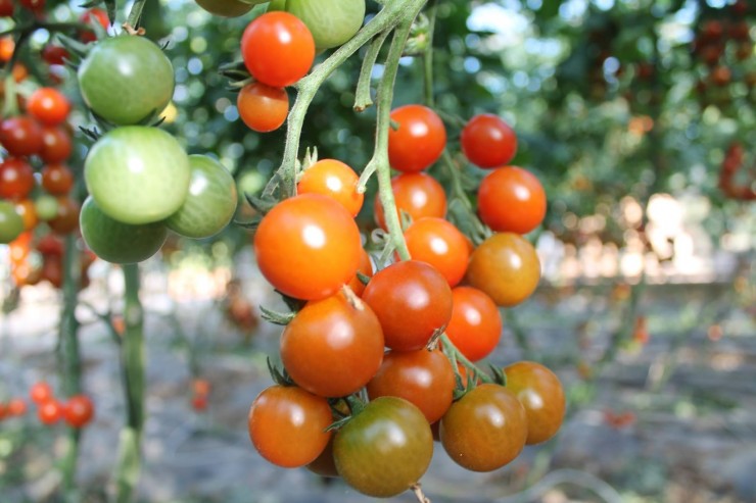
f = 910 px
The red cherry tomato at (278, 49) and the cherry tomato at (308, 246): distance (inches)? About 2.7 inches.
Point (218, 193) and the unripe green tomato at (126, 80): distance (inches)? About 1.9 inches.
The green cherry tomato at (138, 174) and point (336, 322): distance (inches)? About 3.0 inches.
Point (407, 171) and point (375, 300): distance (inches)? About 4.3 inches.
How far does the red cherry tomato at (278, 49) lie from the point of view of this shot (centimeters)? About 29.7 centimeters.
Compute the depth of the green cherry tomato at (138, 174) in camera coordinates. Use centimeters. About 26.7 centimeters.
